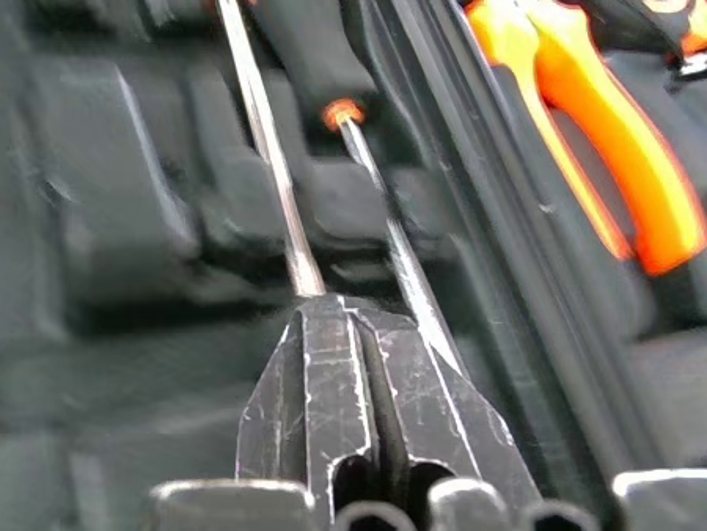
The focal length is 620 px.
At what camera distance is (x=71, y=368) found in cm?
10.2

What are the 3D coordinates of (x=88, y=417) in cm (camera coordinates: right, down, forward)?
(-4.3, 2.5, 9.5)

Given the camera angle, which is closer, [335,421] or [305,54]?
[335,421]

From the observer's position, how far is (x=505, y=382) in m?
0.126

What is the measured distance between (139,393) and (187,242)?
0.029 m

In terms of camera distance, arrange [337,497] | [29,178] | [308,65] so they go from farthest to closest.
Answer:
1. [308,65]
2. [29,178]
3. [337,497]

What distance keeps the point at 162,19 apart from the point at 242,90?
0.027m

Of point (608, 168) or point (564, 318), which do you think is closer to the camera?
point (564, 318)

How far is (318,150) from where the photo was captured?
144 mm

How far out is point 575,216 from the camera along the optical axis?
14.9cm

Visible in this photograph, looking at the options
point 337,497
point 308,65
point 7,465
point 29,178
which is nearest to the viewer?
point 337,497

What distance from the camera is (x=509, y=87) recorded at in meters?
0.162

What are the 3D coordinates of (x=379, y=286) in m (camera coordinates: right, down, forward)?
(0.005, 0.005, 0.131)

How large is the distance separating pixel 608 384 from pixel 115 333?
96 mm

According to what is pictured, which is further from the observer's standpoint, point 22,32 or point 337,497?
point 22,32

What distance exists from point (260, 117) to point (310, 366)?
7.8cm

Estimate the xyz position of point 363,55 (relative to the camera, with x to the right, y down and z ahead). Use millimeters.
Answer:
(2, -52, 158)

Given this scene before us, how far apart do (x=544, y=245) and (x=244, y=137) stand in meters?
0.070

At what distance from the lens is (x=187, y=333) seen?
11.1cm

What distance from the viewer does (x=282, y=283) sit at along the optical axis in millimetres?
122

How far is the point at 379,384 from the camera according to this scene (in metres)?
0.074

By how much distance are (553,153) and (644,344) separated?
0.164 ft

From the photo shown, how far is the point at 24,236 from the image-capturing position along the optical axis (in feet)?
0.358
